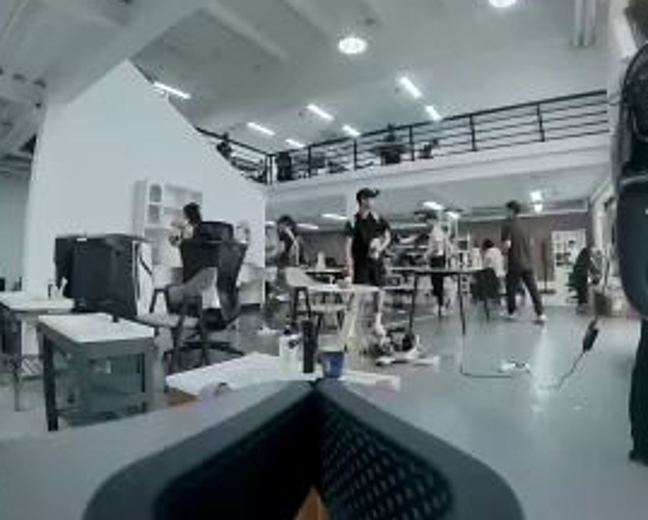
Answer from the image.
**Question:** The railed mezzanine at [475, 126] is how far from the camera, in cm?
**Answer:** roughly 644.0 centimeters

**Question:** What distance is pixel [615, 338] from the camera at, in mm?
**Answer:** roughly 3123 millimeters

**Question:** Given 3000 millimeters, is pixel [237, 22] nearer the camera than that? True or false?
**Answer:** false

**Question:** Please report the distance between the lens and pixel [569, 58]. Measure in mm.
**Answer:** roughly 5237 millimeters

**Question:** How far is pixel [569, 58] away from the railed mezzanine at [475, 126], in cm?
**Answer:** roughly 218.3 centimeters

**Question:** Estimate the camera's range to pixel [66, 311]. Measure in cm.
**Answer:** roughly 250.4 centimeters

